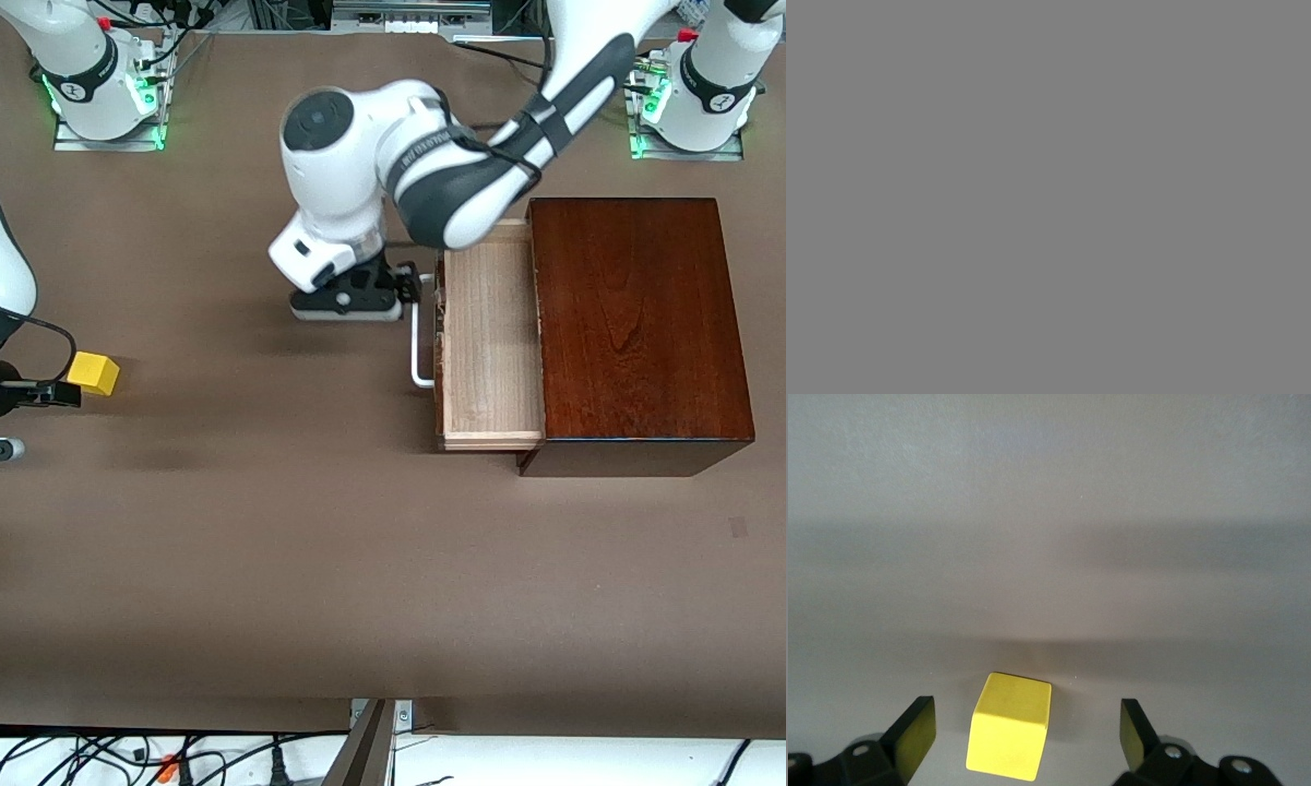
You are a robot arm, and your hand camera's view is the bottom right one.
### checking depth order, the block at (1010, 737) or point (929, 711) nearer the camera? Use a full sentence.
In the depth comparison of the block at (1010, 737) and point (929, 711), the closer one is point (929, 711).

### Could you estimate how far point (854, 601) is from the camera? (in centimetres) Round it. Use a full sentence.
The estimated depth of point (854, 601) from the camera is 24 cm.

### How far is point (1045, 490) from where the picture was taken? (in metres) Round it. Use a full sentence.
From where the picture was taken, point (1045, 490) is about 0.20 m away.

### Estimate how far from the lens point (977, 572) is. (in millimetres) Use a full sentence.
Measured from the camera, point (977, 572) is 223 mm away.

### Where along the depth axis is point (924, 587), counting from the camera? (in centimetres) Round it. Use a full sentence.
Point (924, 587) is at a depth of 23 cm.

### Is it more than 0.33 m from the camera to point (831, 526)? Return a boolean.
False

